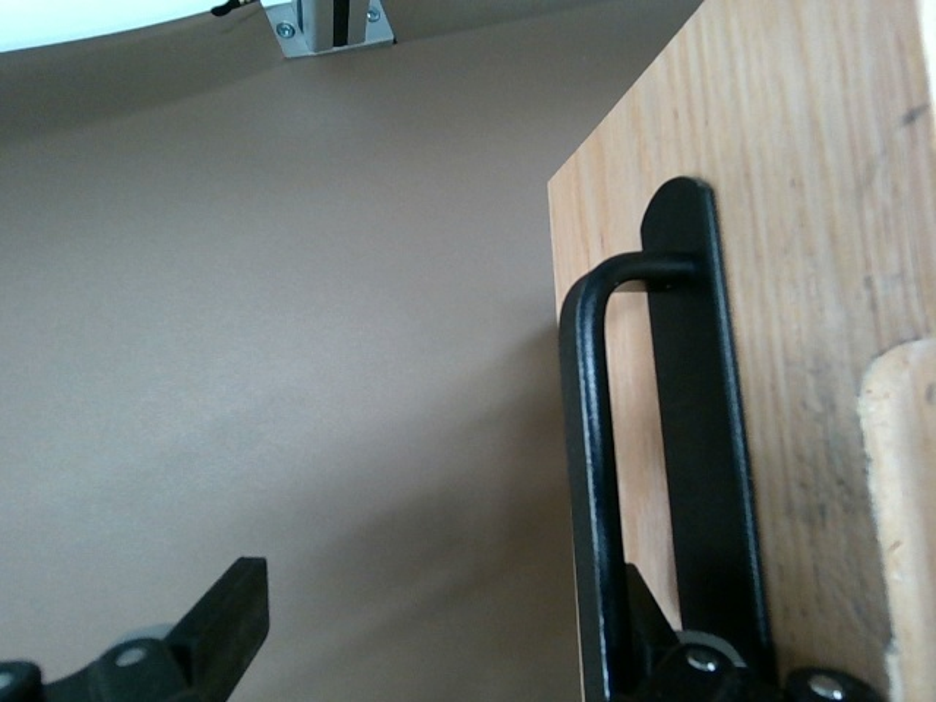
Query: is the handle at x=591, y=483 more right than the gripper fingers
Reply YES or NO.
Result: YES.
